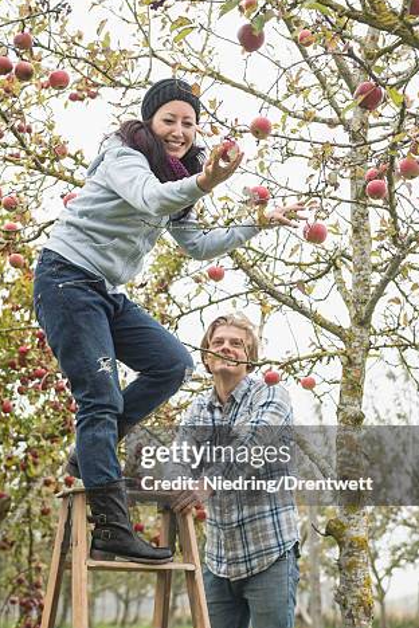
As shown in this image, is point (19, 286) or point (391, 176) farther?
point (19, 286)

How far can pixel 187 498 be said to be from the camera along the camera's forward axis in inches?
140

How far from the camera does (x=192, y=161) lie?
352 cm

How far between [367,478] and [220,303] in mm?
1357

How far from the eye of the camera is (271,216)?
10.0 ft

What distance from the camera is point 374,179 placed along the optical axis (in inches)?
148

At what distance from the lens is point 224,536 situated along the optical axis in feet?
11.9

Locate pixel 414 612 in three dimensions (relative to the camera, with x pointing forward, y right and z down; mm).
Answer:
(30625, 6524, 9521)

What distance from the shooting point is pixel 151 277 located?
680 cm

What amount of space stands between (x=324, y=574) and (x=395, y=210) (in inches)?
1002

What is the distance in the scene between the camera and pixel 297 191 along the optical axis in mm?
3370

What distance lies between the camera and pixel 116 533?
3.14 metres

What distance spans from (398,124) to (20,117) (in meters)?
1.75

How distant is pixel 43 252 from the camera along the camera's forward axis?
332 centimetres

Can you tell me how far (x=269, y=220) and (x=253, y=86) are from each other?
2776 millimetres

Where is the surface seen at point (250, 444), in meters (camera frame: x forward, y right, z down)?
(3.59, 0.15, 0.49)

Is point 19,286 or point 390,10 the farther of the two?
point 19,286

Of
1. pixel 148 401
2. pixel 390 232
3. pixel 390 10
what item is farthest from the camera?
pixel 390 232

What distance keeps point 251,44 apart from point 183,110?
0.60m

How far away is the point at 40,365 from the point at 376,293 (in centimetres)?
278

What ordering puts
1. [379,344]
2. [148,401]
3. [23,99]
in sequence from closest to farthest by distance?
[148,401]
[379,344]
[23,99]

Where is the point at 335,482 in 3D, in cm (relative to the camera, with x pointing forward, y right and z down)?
(491, 64, 86)

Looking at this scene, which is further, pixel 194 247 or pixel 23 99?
pixel 23 99
